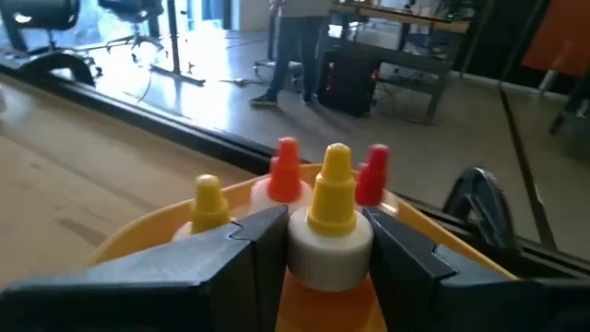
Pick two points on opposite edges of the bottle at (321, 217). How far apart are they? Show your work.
Actual size: about 2.3 cm
Edge pixels: (291, 217), (364, 217)
Size in pixels = 364 - 291 = 73 px
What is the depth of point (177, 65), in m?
3.011
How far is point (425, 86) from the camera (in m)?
2.731
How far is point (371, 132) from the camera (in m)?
2.435
